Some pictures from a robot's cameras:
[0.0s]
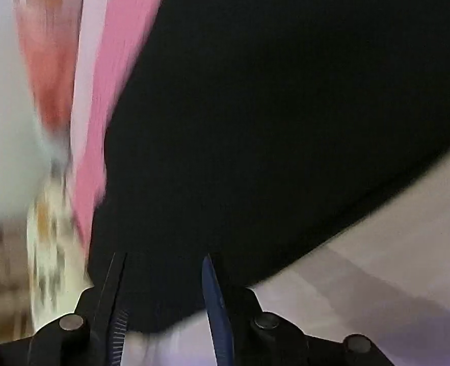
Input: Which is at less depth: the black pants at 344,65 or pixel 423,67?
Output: pixel 423,67
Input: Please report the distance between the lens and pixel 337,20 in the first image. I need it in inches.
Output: 4.2 in
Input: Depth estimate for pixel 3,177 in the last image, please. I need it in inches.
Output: 37.4 in
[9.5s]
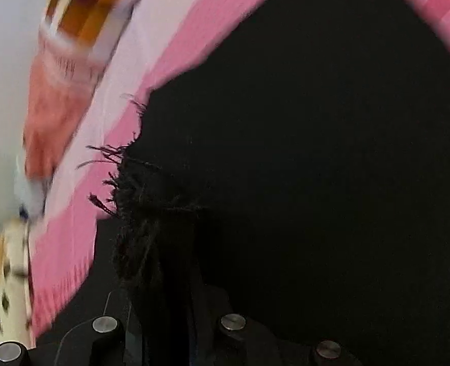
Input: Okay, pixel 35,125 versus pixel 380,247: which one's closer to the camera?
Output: pixel 380,247
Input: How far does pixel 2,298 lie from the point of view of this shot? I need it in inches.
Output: 25.9 in
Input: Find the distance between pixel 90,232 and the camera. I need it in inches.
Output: 16.3 in
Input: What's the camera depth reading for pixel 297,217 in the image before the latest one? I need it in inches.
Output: 5.8 in
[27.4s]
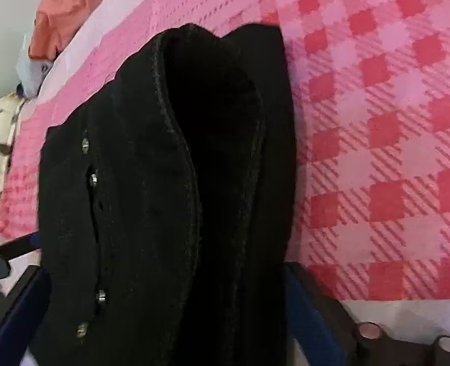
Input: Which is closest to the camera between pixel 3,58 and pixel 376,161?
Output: pixel 376,161
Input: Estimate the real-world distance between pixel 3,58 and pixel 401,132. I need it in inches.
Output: 42.4 in
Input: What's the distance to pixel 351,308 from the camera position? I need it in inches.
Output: 3.9 in
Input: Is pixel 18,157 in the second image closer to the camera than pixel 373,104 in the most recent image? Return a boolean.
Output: false
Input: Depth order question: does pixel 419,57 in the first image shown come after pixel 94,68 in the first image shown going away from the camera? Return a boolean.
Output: false
